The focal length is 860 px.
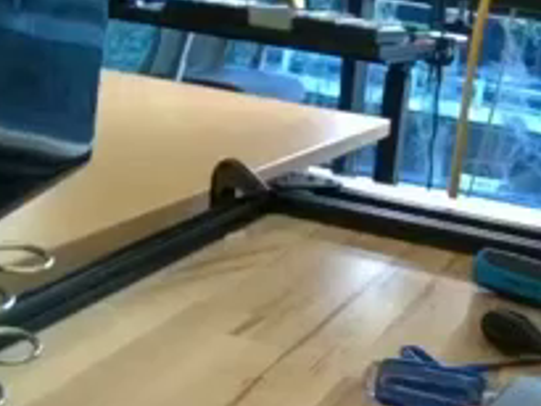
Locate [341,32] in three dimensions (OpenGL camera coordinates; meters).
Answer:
(0.187, 0.427, -2.200)

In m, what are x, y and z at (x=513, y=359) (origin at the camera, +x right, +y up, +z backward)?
(0.166, -0.108, -0.565)

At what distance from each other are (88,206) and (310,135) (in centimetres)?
48.0

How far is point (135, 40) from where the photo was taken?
3732 millimetres

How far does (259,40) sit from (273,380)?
1.883 meters

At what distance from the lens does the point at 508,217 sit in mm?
853

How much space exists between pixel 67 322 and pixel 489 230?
400mm

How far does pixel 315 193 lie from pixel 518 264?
27.2cm

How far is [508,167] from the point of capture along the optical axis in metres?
3.444

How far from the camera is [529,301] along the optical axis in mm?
661

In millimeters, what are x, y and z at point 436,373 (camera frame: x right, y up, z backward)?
(105, -108, -529)

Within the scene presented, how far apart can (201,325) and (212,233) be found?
0.190 m

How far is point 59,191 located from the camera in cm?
88.8

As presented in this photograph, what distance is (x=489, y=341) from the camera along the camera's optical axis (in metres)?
0.593

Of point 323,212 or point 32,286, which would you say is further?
point 323,212

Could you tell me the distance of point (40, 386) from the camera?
1.673 ft

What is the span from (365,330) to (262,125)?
0.742 metres

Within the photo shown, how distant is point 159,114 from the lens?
130.9 centimetres

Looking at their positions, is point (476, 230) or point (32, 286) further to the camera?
point (476, 230)

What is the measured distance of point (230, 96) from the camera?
1527mm
